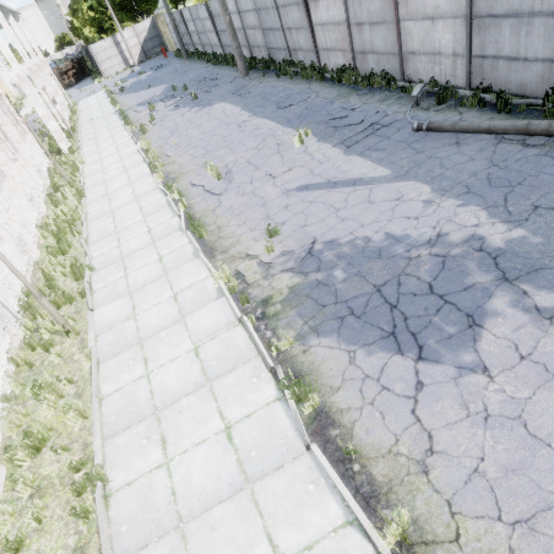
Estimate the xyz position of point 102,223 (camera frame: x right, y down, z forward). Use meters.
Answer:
(-6.17, -1.83, 13.67)

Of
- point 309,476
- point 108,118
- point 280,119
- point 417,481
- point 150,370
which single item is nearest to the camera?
point 417,481

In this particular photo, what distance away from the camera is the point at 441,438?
478 cm

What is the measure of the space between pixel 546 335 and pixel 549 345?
0.17 metres

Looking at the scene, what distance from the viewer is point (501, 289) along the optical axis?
6306 mm

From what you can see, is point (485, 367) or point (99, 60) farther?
point (99, 60)

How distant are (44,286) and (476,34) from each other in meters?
13.8

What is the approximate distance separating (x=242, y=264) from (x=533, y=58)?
8814 millimetres

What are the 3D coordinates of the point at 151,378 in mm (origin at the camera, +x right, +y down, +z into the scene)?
(-2344, 1891, 7038)

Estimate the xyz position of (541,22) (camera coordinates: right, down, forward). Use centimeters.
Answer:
(607, -583, 990)

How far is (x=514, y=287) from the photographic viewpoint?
20.6 feet

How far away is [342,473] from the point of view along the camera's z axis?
4762mm

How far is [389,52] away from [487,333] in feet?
41.9

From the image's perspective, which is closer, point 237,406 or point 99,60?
point 237,406

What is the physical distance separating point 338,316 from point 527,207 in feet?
13.5

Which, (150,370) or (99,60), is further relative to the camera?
(99,60)

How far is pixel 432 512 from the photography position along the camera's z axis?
4.18m

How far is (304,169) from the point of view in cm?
1189

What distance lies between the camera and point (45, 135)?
1270 inches

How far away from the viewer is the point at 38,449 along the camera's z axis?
6.38 metres

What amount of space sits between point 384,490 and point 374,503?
185mm

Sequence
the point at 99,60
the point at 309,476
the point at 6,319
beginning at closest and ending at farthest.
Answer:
the point at 309,476 → the point at 6,319 → the point at 99,60

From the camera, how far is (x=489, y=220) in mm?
7682
